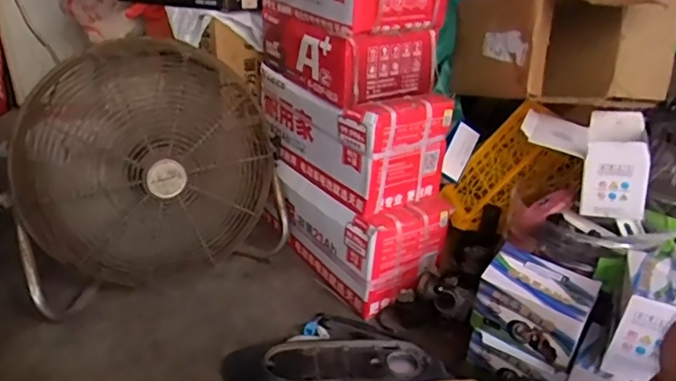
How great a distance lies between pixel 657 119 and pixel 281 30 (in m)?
0.76

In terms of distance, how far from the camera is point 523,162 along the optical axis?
1057 millimetres

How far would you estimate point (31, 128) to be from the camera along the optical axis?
833 millimetres

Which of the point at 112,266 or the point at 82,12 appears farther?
the point at 82,12

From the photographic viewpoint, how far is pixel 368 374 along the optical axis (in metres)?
0.87

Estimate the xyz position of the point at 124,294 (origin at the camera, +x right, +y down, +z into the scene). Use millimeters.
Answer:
(-421, 205, 1022)

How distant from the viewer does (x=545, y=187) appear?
3.590 feet

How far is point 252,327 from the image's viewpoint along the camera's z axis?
101.7 centimetres

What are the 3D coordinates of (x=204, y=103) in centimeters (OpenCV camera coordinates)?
(-24.6, -16.1, 95.9)

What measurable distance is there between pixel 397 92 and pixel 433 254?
1.101 ft

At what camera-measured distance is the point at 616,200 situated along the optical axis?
863 mm

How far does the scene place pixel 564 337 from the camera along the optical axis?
2.640 feet

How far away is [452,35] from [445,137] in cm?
25.8

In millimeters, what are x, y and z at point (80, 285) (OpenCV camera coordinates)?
(-526, 194, 1057)

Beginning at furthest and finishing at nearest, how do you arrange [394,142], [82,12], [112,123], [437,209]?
[82,12] → [437,209] → [394,142] → [112,123]

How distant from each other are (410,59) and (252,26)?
1.273 ft

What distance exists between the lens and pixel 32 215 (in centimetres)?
87.4

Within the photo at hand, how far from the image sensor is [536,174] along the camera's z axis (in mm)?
1055

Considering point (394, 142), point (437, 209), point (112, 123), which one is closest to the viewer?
point (112, 123)

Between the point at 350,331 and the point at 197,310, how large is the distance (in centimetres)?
30.0

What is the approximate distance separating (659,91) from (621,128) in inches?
43.21

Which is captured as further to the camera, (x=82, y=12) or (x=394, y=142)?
(x=82, y=12)
